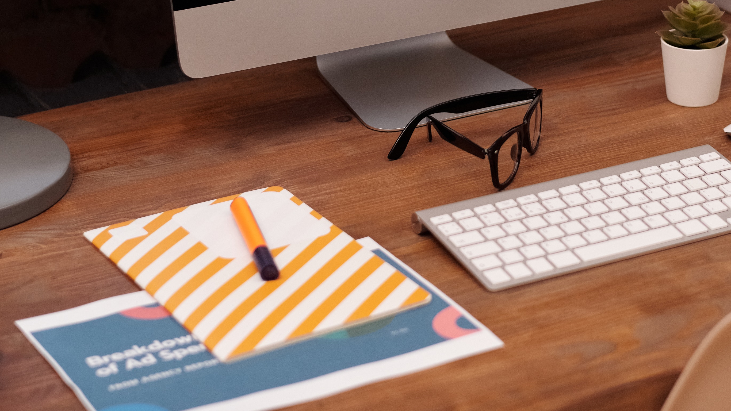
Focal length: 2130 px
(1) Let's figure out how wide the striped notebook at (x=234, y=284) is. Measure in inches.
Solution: ~5.3in
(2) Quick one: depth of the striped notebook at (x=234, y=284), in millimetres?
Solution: ~1687mm
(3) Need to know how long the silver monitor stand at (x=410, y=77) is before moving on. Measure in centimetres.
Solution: ~19.1cm
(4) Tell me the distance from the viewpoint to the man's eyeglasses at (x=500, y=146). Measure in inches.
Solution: ~72.8in
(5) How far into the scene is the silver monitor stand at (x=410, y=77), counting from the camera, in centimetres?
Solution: ~203.3cm
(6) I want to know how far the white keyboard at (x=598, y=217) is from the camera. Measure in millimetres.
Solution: ~1776mm
